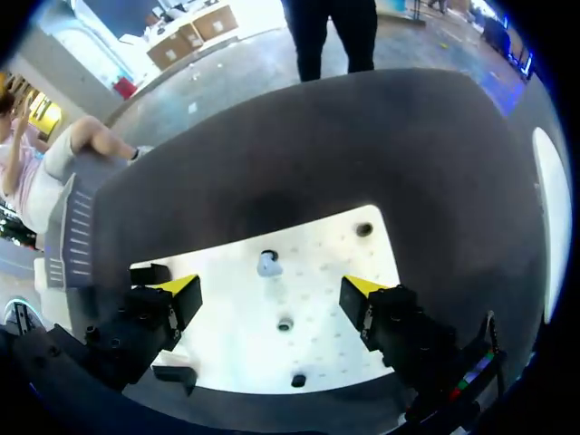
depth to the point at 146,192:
230 mm
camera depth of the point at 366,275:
135 mm
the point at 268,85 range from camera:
1247 mm
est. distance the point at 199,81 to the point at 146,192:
2008 mm
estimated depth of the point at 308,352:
128 mm
